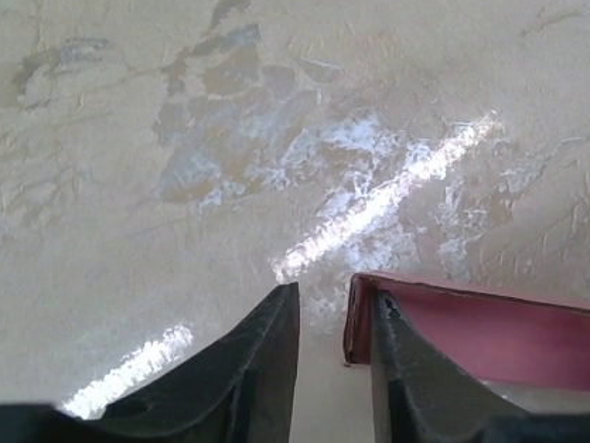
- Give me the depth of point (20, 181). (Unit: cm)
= 25.1
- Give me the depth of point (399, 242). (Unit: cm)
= 23.6
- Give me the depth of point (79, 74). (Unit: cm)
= 25.9
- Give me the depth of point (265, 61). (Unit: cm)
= 25.5
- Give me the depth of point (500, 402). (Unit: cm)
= 7.4
